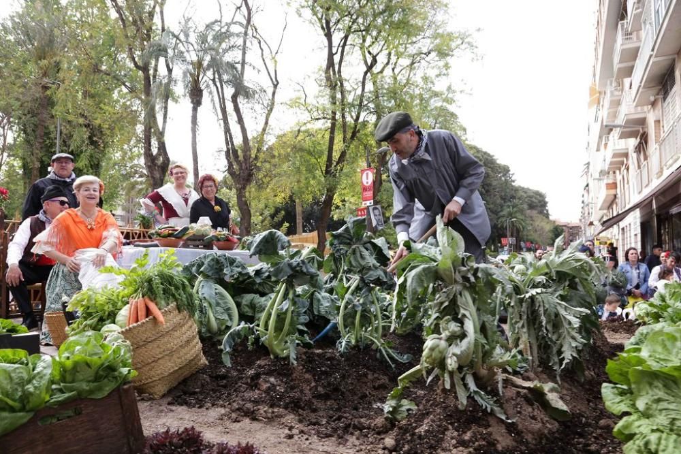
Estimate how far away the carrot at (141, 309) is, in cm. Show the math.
Opposite edges: (141, 298), (142, 320)
Physical size ≈ 14.7 cm
Size in pixels = √((142 − 141)² + (320 − 298)²) = 22 px
Focal length ≈ 530 px
Depth = focal length × physical size / size in pixels = 530 × 14.7 / 22 = 354.1 cm
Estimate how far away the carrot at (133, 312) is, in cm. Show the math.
Opposite edges: (132, 300), (132, 324)
Physical size ≈ 16.1 cm
Size in pixels = 324 − 300 = 24 px
Depth = focal length × physical size / size in pixels = 530 × 16.1 / 24 = 355.5 cm
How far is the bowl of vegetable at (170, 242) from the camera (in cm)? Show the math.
Opposite edges: (154, 240), (183, 241)
Physical size ≈ 34.2 cm
Size in pixels = √((183 − 154)² + (241 − 240)²) = 29 px
Depth = focal length × physical size / size in pixels = 530 × 34.2 / 29 = 625.0 cm
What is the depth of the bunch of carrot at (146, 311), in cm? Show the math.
Opposite edges: (127, 319), (164, 319)
Physical size ≈ 24.6 cm
Size in pixels = 164 − 127 = 37 px
Depth = focal length × physical size / size in pixels = 530 × 24.6 / 37 = 352.4 cm
